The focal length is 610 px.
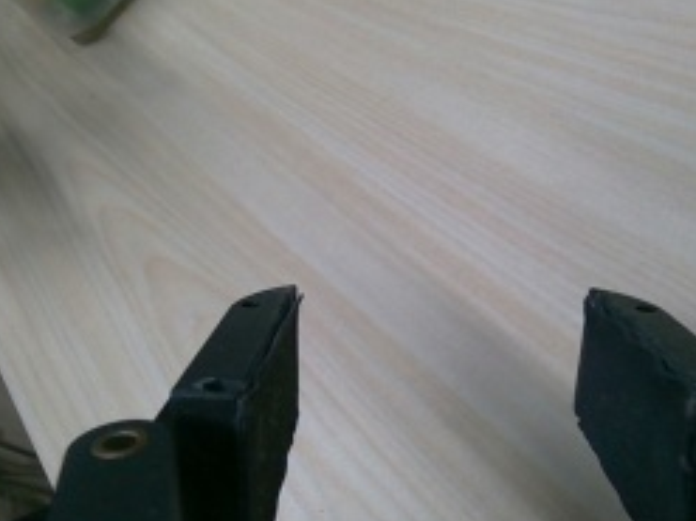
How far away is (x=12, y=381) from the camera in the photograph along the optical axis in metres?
0.23

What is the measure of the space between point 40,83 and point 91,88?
0.04 meters

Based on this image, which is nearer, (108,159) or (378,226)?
(378,226)

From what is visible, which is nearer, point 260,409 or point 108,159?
point 260,409

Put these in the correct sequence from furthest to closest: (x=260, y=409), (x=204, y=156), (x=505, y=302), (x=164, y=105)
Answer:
1. (x=164, y=105)
2. (x=204, y=156)
3. (x=505, y=302)
4. (x=260, y=409)

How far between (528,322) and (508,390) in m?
0.02

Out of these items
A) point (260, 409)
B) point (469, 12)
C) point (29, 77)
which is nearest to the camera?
point (260, 409)

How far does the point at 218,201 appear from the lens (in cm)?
22.0

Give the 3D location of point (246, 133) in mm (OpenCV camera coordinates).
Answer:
(-37, -46, 229)

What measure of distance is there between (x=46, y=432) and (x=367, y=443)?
0.392ft

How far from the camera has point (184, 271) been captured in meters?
0.21

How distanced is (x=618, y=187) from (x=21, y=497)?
0.34m

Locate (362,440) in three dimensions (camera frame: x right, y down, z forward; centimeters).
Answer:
(0.4, 4.6, 15.3)

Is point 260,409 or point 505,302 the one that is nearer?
point 260,409

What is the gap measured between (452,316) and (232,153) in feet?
0.37

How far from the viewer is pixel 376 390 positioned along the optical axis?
15.8cm

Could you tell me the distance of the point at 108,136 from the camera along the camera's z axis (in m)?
0.27

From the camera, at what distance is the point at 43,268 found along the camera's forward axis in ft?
0.82

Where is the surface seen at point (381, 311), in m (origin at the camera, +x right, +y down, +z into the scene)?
(0.010, 0.014, 0.168)

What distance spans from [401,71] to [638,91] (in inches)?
3.01

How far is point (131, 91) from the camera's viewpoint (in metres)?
0.28

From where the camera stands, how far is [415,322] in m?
0.16

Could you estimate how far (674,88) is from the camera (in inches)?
6.19
